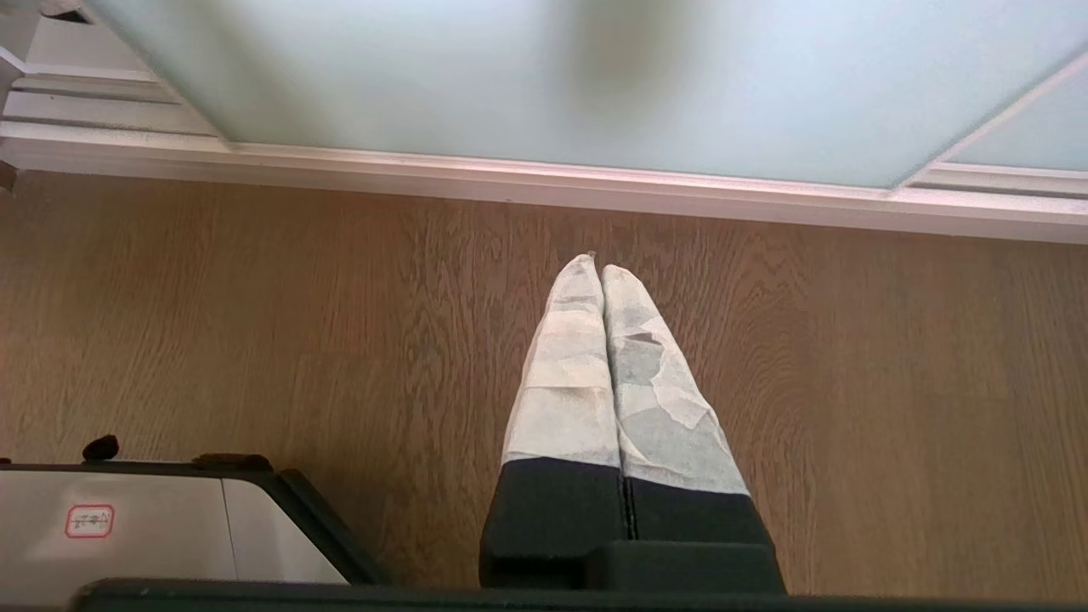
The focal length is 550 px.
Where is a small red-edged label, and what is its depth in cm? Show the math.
Location: (88, 524)
Endpoints: (66, 521), (113, 521)
Size in pixels = 113 - 66 = 47 px
Physical size: about 3.5 cm
Distance = focal length * physical size / size in pixels = 550 * 3.5 / 47 = 41.0 cm
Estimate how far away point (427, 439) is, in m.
0.689
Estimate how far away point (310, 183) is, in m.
0.742
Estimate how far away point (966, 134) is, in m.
0.548
